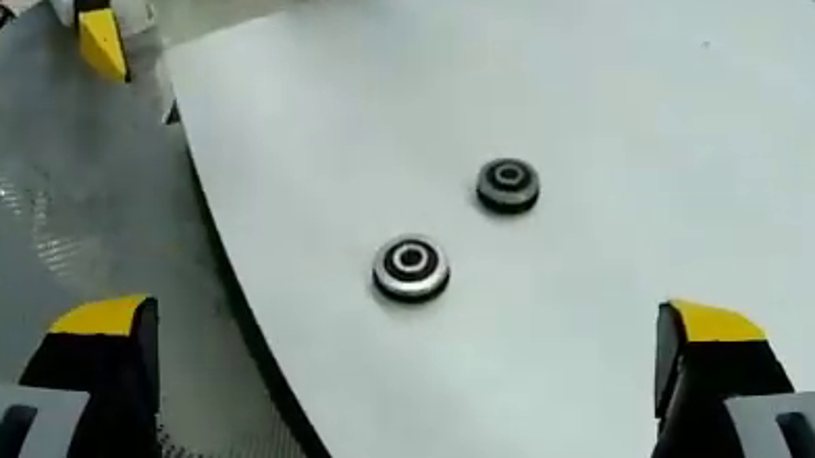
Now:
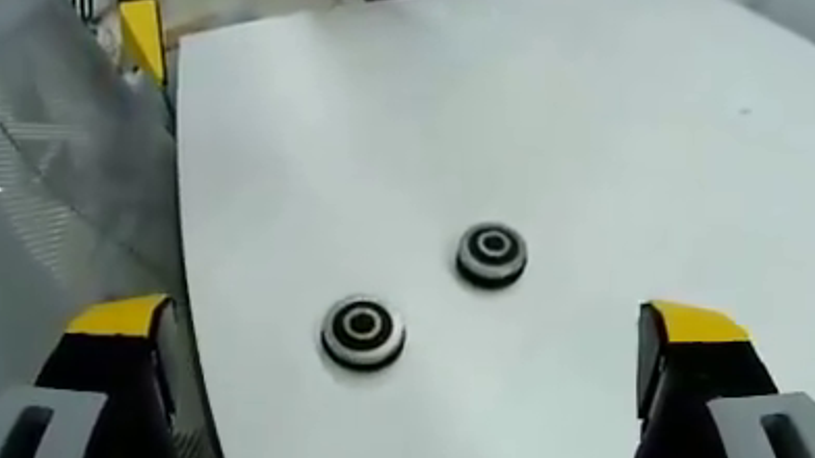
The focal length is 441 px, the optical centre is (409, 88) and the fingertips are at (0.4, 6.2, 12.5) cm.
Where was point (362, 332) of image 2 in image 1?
[412, 265]
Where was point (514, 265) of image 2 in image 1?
[529, 191]
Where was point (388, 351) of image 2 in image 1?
[437, 280]
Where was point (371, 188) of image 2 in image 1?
[384, 147]
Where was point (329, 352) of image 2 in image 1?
[382, 289]
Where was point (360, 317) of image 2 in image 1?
[408, 252]
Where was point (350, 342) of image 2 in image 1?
[401, 276]
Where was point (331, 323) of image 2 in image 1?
[382, 262]
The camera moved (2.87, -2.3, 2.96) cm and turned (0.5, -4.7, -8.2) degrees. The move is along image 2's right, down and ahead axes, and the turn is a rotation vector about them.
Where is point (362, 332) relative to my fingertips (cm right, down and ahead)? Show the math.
Match in image 1: (412, 265)
Lens distortion: too large to triangulate
Depth ≈ 19.8 cm
Right of the camera ≈ -2.4 cm
Down from the camera ≈ 12.3 cm
Offset = (right, down, depth) - fingertips = (-2.4, 12.3, 19.8) - (0.4, 6.2, 12.5) = (-2.8, 6.1, 7.3) cm
Between the fingers? no
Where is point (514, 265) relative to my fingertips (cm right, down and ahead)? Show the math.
Match in image 1: (529, 191)
Lens distortion: too large to triangulate
Depth ≈ 23.9 cm
Right of the camera ≈ 6.2 cm
Down from the camera ≈ 10.4 cm
Offset = (right, down, depth) - fingertips = (6.2, 10.4, 23.9) - (0.4, 6.2, 12.5) = (5.8, 4.2, 11.4) cm
Between the fingers? no
